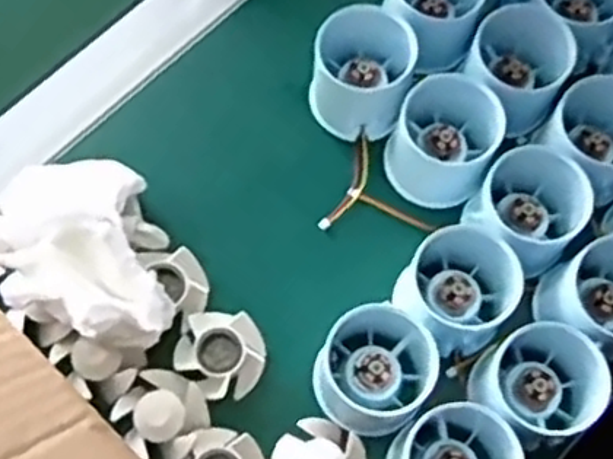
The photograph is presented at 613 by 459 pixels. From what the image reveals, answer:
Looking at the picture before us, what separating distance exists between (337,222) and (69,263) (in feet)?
0.477

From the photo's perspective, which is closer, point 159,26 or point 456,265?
point 456,265

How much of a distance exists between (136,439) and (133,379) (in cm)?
3.0

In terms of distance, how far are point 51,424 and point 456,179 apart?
0.245 m

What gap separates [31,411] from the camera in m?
0.351

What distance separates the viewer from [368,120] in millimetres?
484

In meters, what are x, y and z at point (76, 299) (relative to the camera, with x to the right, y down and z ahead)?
(-0.105, 0.032, 0.402)

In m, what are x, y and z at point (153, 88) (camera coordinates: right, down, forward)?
(-0.092, -0.086, 0.538)

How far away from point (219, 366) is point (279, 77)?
0.188 meters

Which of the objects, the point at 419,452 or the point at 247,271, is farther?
the point at 247,271

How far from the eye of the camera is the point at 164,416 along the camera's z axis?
0.418 m

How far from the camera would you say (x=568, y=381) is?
443mm

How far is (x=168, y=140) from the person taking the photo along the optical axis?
0.518 m

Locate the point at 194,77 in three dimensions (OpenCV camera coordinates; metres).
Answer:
(-0.068, -0.092, 0.540)

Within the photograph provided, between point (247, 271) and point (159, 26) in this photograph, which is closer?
point (247, 271)

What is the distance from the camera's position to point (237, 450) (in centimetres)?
41.7

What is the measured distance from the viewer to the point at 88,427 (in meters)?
0.367

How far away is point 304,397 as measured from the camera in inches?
17.67

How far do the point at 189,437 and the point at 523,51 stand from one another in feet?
0.899

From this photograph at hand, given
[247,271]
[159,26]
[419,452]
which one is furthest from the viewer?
[159,26]

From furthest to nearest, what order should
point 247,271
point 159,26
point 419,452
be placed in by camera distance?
point 159,26, point 247,271, point 419,452

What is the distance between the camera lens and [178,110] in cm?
52.6

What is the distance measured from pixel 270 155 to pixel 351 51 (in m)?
0.072
